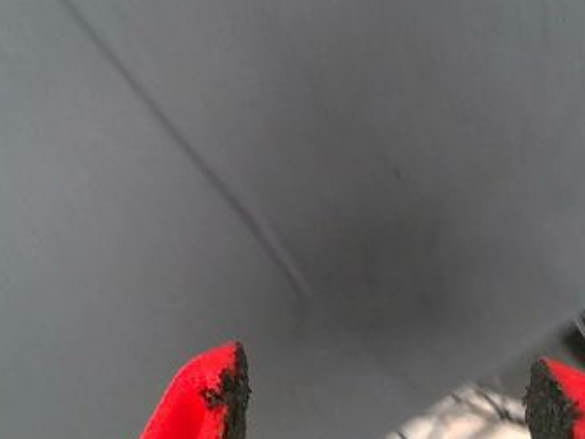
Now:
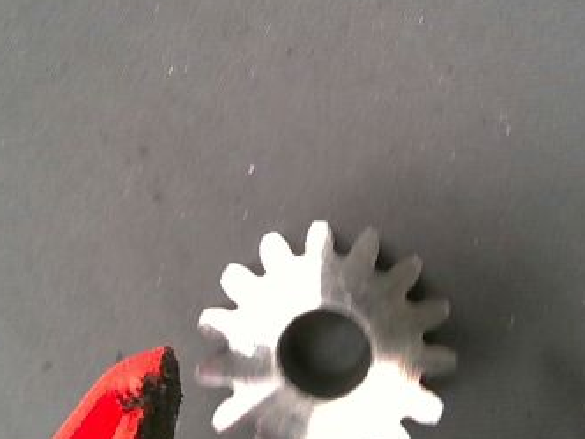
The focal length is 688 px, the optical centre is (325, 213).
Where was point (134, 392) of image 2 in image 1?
on the gripper
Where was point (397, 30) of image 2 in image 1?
out of view
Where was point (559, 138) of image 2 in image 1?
out of view
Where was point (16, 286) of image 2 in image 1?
out of view
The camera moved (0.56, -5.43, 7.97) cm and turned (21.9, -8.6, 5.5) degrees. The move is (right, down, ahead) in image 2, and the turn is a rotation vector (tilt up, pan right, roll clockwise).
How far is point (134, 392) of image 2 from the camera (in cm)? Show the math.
In image 1: it moves with the camera, so can't triangulate
Depth ≈ 8.1 cm
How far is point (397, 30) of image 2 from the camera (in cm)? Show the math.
In image 1: out of view, so can't triangulate
Depth ≈ 13.4 cm
